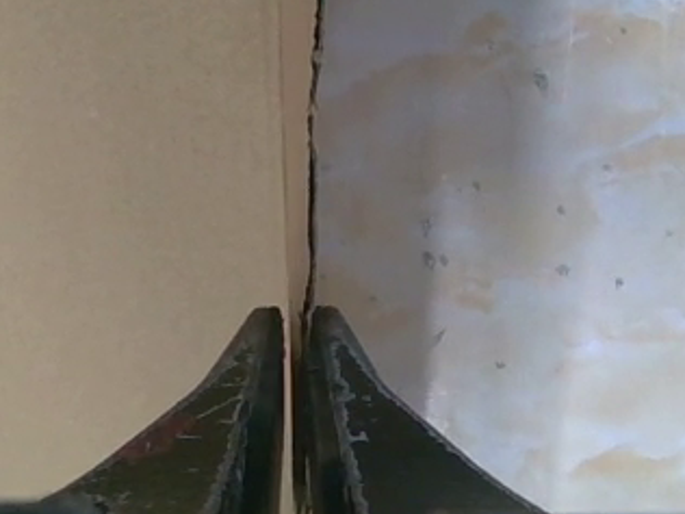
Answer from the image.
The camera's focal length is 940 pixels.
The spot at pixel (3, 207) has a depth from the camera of 196 mm.
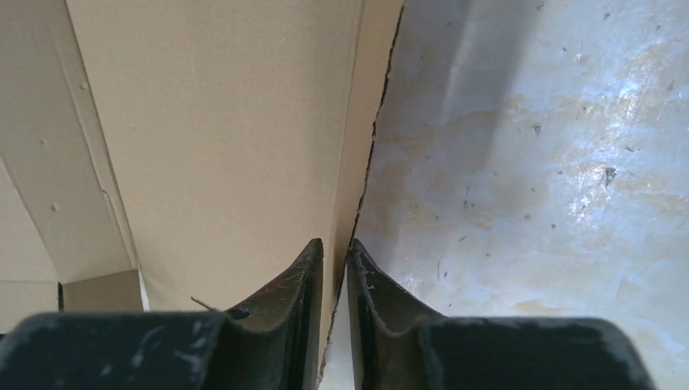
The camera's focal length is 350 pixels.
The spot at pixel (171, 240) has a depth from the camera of 260 mm.
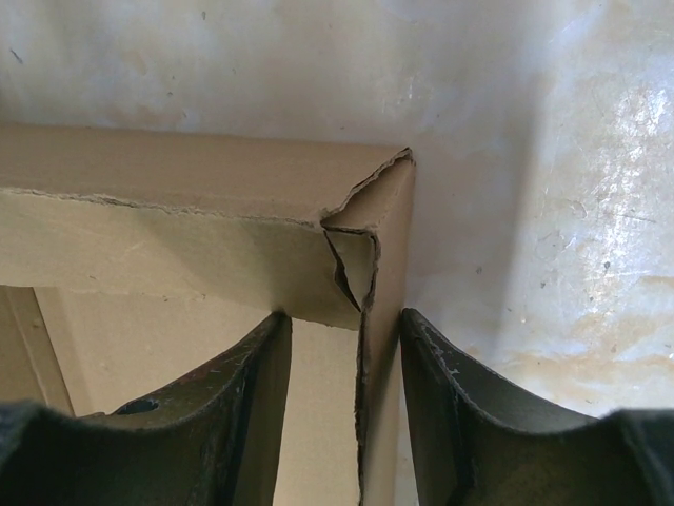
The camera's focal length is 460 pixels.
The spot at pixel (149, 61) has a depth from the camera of 153 mm.
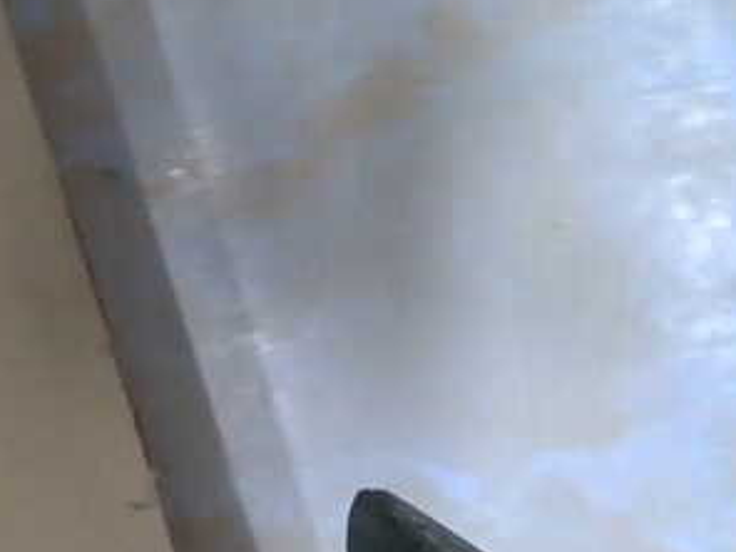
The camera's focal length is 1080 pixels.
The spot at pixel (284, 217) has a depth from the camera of 180 mm.
